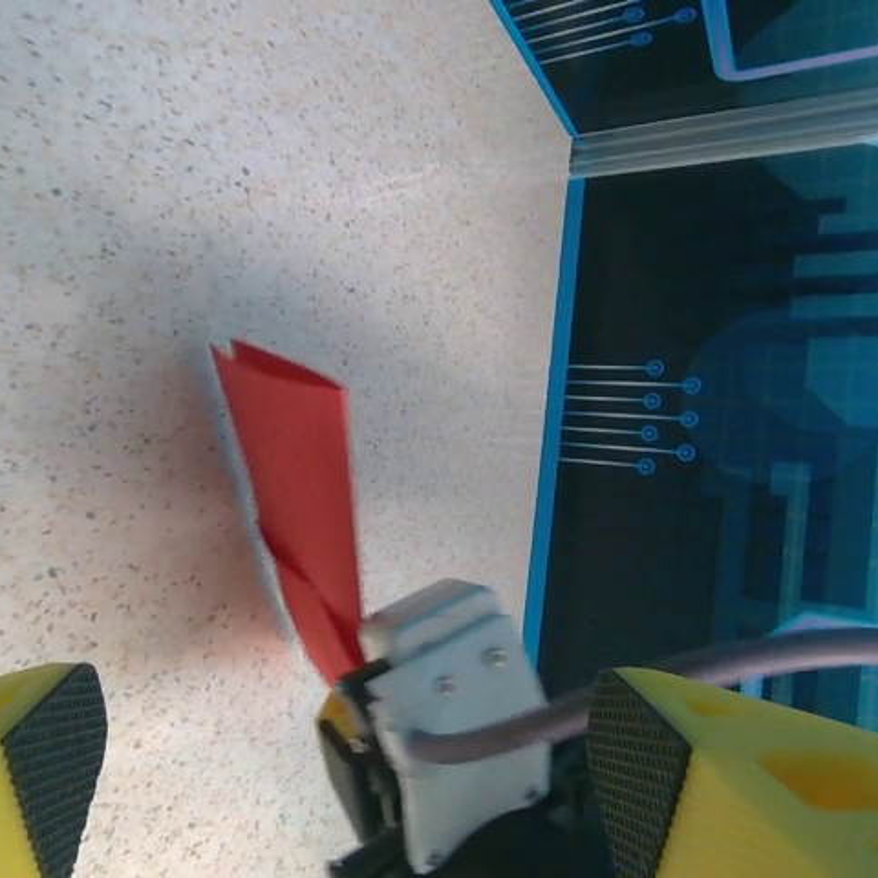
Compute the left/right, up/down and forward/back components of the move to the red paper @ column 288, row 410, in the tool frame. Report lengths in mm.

22 to the left / 41 down / 178 forward

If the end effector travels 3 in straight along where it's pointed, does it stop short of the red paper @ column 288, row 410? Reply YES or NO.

YES

